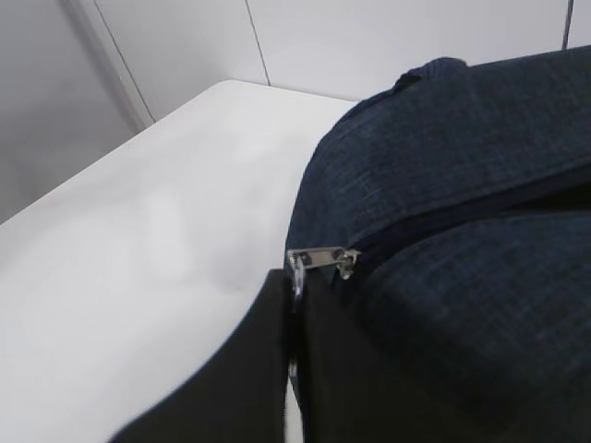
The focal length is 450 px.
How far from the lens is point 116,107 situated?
115.5 centimetres

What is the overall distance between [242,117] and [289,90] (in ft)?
0.291

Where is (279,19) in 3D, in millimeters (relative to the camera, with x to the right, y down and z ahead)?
(-25, -258, 634)

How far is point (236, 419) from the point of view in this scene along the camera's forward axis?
0.199 ft

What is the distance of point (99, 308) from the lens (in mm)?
424

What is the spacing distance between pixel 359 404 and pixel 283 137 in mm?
535

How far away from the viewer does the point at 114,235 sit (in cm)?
50.6

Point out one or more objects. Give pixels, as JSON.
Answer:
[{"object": "bag", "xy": [443, 185]}, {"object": "zipper slider", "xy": [321, 259]}]

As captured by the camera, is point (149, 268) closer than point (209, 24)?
Yes

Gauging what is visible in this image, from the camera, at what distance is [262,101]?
2.247 feet

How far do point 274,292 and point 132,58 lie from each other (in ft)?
3.375

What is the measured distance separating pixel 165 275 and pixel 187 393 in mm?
389

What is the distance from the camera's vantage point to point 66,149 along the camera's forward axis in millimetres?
1079

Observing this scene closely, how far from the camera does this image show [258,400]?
0.066m

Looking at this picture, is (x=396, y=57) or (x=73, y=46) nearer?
(x=396, y=57)

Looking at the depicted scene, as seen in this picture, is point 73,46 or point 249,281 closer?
point 249,281

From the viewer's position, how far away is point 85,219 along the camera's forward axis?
21.48 inches

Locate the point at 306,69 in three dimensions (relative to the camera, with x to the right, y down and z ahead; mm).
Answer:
(12, -195, 653)
